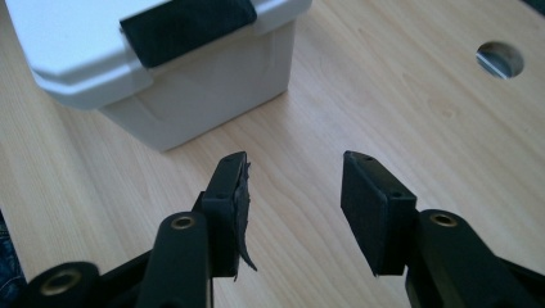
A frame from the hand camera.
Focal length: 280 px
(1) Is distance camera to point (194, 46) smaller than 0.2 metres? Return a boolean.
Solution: true
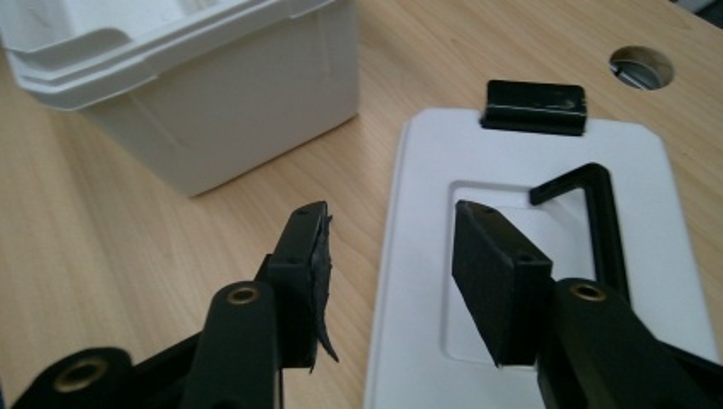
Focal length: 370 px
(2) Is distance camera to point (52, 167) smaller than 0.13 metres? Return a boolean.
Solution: false
